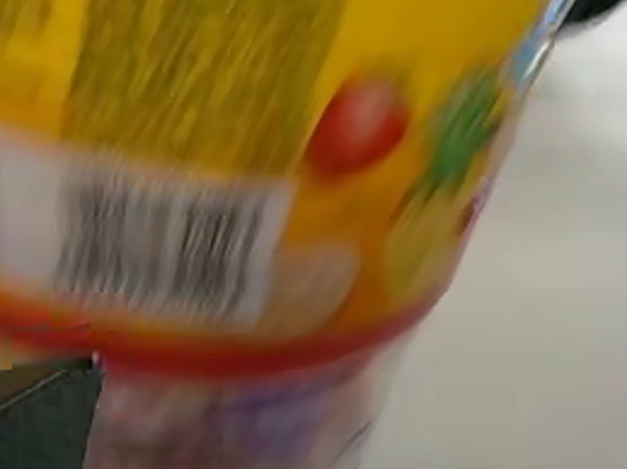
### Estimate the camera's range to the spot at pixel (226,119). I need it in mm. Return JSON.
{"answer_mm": 108}

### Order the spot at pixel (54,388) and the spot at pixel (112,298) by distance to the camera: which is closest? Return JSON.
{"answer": "spot at pixel (54,388)"}

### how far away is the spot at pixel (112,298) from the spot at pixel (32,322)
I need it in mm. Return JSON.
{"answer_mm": 11}

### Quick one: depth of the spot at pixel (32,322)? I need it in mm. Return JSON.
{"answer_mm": 124}

